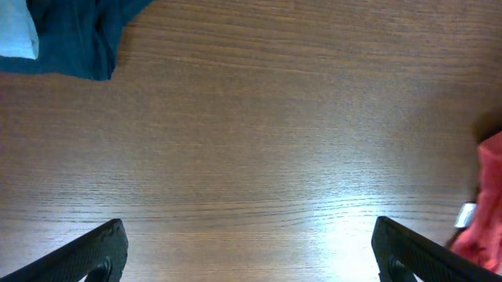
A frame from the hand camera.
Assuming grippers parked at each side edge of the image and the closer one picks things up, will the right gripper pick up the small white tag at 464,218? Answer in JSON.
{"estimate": "yes"}
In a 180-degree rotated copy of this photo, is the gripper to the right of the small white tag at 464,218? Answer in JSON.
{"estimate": "yes"}
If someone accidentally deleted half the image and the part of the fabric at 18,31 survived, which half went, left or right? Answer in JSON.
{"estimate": "right"}
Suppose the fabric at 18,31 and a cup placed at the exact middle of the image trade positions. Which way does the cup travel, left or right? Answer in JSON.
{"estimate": "left"}
